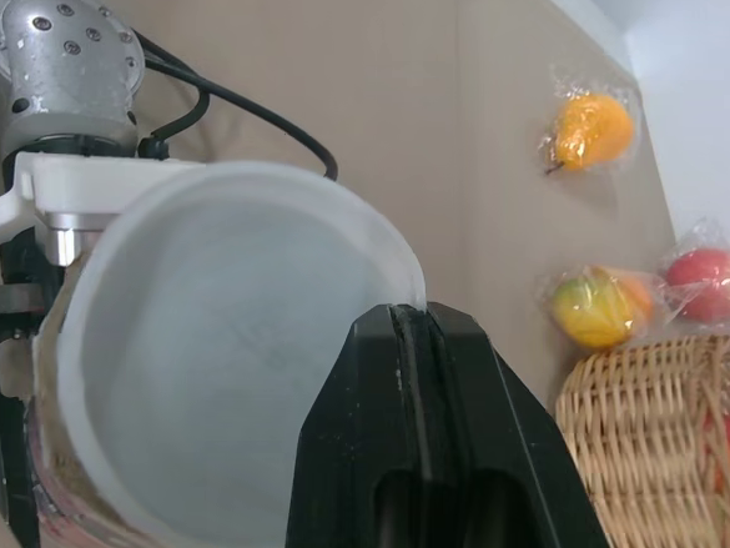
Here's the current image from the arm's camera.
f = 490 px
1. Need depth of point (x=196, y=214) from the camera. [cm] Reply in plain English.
The camera sees point (x=196, y=214) at a depth of 9.3 centimeters.
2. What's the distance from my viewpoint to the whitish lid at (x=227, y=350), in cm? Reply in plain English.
In camera coordinates, the whitish lid at (x=227, y=350) has a depth of 10.3 centimeters.
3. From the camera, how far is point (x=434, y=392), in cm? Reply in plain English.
The range from the camera to point (x=434, y=392) is 6.9 centimeters.
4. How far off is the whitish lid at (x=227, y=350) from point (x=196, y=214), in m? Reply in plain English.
Point (x=196, y=214) and the whitish lid at (x=227, y=350) are 0.029 meters apart.
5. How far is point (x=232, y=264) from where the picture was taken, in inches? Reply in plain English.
Point (x=232, y=264) sits 4.1 inches from the camera.
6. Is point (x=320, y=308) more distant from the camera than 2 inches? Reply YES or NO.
YES
